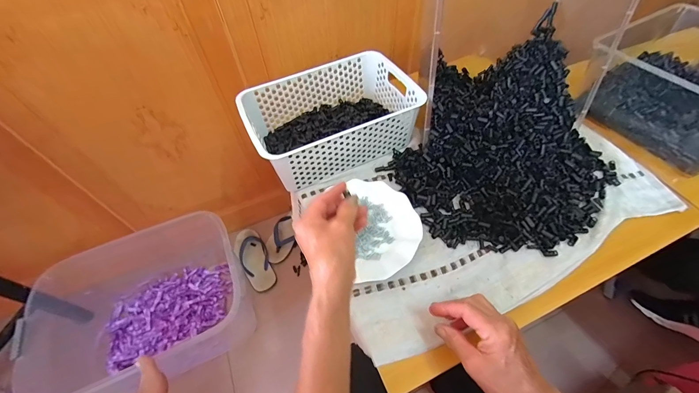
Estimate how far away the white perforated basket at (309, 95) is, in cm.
59.1
